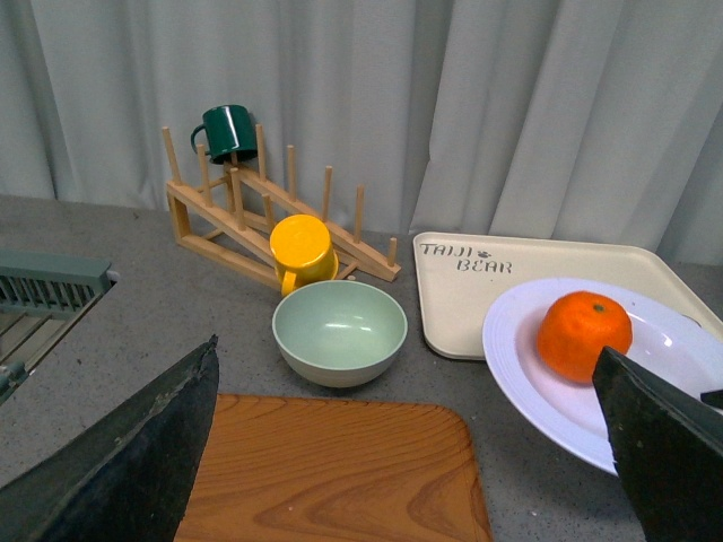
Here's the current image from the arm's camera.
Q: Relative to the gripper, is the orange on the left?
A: no
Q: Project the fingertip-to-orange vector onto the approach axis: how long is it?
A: 9.8 inches
